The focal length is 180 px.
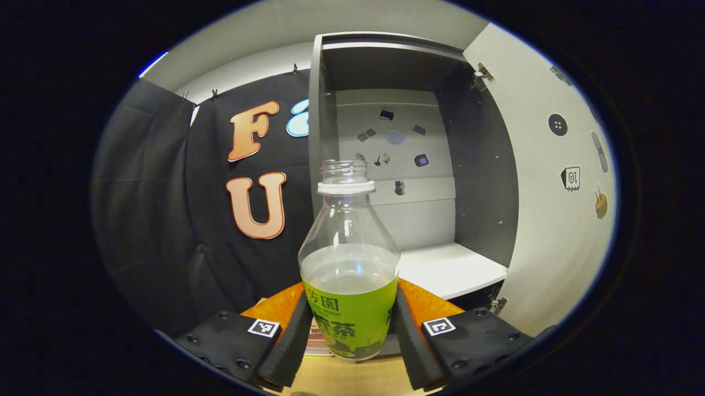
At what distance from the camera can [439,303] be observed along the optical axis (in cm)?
8.4

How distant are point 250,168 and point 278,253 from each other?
42.8cm

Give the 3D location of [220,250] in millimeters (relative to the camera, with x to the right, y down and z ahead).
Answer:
(-666, 303, 669)

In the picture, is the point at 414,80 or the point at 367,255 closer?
the point at 367,255

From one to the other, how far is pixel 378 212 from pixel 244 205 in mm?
560

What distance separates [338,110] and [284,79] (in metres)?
0.535

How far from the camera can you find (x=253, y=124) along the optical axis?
66.4cm

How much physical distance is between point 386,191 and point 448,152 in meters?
0.269

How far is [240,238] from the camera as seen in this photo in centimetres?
67.6

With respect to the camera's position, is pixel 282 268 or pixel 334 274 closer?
pixel 334 274

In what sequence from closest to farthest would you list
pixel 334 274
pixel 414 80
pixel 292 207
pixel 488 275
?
pixel 334 274 → pixel 488 275 → pixel 414 80 → pixel 292 207

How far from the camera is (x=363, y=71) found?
15.24 inches

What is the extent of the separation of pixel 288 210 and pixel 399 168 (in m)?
0.441

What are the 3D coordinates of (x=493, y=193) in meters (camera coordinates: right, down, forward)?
(0.336, -0.012, 0.319)

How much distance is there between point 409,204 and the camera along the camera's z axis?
49.2 centimetres

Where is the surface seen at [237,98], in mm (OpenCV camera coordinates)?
(-640, -630, 672)

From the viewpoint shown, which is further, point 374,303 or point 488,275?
point 488,275

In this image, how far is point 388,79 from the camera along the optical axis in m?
0.442

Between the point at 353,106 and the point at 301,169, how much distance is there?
326mm

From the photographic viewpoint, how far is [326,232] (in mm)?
95

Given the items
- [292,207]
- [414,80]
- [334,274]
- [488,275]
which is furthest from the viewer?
[292,207]

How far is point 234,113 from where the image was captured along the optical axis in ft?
2.188

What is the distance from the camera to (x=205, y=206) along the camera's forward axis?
2.124ft
